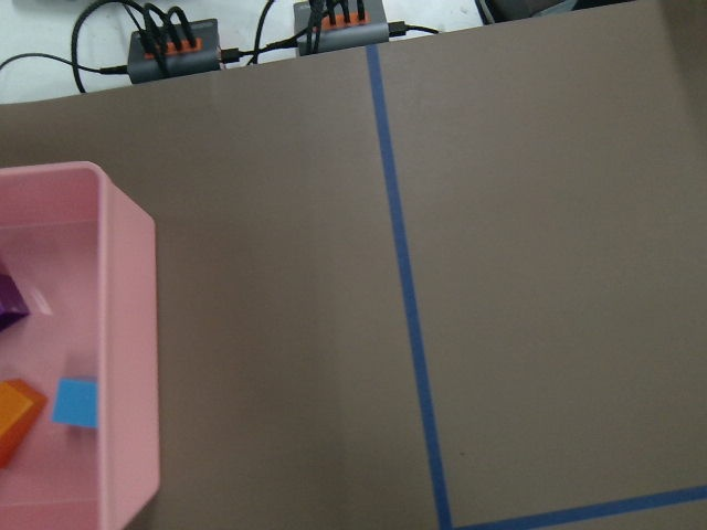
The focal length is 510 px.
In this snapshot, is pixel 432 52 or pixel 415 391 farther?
pixel 432 52

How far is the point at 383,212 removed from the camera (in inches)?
16.39

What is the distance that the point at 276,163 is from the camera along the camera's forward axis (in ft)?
1.394

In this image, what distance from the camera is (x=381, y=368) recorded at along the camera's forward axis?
0.398 metres

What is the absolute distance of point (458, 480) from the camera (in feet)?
1.262

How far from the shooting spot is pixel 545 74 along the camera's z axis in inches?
16.95

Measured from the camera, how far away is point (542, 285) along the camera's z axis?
1.328 ft

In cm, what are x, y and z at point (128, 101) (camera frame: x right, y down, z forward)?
(-19.3, -13.9, 43.6)

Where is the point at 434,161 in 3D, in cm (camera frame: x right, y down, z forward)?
(6.6, -8.4, 42.2)

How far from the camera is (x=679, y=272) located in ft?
1.324

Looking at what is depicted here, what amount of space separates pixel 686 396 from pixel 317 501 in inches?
11.52

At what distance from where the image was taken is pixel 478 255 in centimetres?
40.9

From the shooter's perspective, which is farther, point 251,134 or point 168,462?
point 251,134

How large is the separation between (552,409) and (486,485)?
7.7 centimetres

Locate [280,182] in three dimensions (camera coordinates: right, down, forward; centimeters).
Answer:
(-6.2, -6.7, 42.2)

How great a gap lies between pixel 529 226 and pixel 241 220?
0.234 meters

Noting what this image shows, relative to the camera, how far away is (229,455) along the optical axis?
1.285 feet

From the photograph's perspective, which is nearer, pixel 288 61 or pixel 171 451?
pixel 171 451

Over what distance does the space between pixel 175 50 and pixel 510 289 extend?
1.335ft

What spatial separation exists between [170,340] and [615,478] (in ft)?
1.172

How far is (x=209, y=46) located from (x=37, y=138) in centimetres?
19.0
